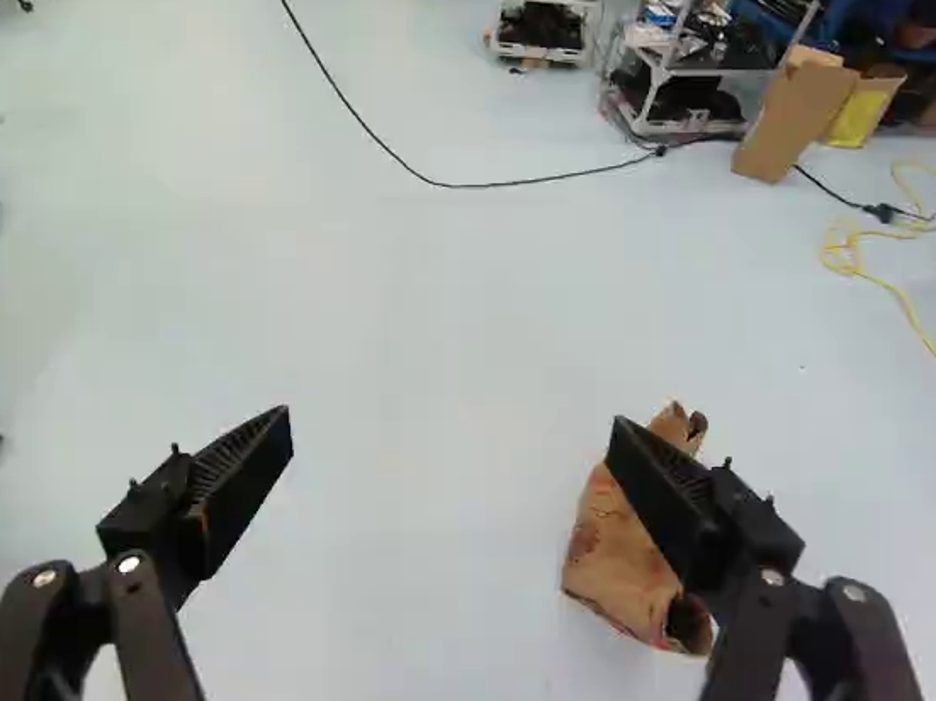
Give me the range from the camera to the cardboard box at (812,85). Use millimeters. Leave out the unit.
1499

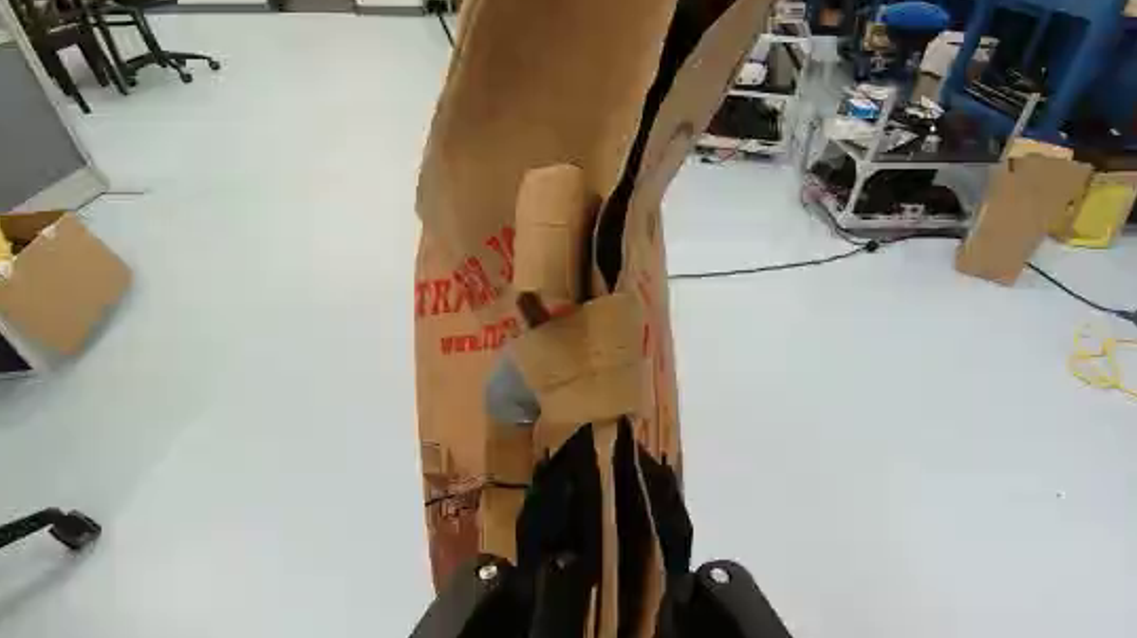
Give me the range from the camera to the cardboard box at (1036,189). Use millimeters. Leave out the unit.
1716

